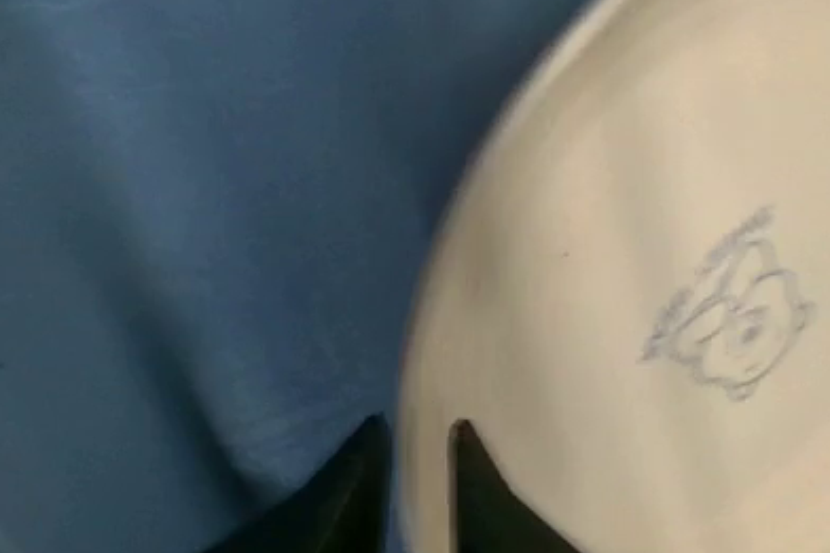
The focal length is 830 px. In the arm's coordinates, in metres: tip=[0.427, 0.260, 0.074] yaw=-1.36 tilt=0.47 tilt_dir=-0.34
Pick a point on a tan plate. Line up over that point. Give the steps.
Tan plate: pixel (763, 287)
Spot straight below the gripper: (368, 310)
Gap right in the image ≈ 0.097 m
Gap up in the image ≈ 0.000 m
Image right, in the arm's axes = (cos(yaw), sin(yaw)) = (cos(-1.36), sin(-1.36)) = (0.209, -0.978)
Image up, in the arm's axes = (-sin(yaw), cos(yaw)) = (0.978, 0.209)
Move = gap right × image right + gap up × image up = 0.097 × (0.209, -0.978) + 0.000 × (0.978, 0.209) = (0.020, -0.095) m
Target = tip + move = (0.427, 0.260) + (0.020, -0.095) = (0.447, 0.165) m
Distance to move = √(0.020² + (-0.095)²) = 0.097 m
Lined up already (within 0.02 m)? 0.097 ≥ 0.02, so no
